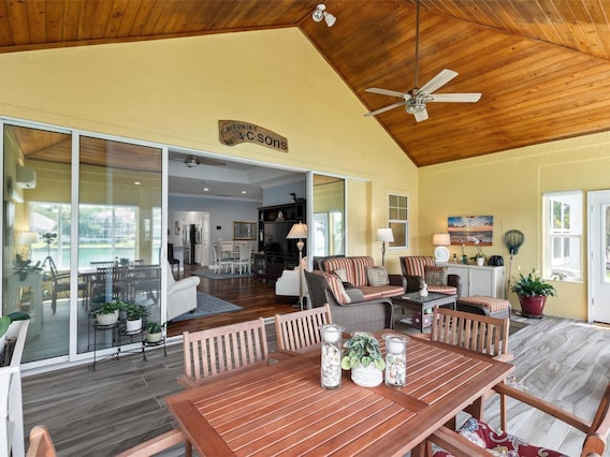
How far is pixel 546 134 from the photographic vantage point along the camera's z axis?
5228 mm

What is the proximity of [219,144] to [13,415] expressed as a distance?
3575 mm

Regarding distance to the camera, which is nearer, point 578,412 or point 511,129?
point 578,412

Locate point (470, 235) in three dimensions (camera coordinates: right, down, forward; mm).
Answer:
(3500, 147, 6409)

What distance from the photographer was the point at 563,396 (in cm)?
265

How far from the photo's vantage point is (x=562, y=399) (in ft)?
8.50

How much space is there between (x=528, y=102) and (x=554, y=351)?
368 cm

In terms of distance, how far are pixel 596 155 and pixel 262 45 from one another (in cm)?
564

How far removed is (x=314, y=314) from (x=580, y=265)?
5394 mm

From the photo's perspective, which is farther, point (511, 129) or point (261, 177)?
point (261, 177)

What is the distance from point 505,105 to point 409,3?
2.30m

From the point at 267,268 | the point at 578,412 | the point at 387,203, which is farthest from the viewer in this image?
the point at 267,268

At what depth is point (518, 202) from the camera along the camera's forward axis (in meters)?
5.73

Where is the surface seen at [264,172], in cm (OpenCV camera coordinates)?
(-105, -149, 826)

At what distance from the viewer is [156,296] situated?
3.95m

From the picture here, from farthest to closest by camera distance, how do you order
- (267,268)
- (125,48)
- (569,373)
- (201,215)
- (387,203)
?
(201,215), (267,268), (387,203), (125,48), (569,373)

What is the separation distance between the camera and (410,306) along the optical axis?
4266 millimetres

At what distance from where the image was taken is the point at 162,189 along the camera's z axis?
399 cm

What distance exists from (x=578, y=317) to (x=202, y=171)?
8.43 meters

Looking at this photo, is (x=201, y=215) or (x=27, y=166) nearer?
(x=27, y=166)

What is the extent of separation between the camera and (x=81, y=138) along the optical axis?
348 centimetres

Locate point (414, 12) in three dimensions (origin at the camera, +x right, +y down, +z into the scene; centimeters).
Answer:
(150, -296, 419)

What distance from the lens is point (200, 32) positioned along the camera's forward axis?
4.22 metres
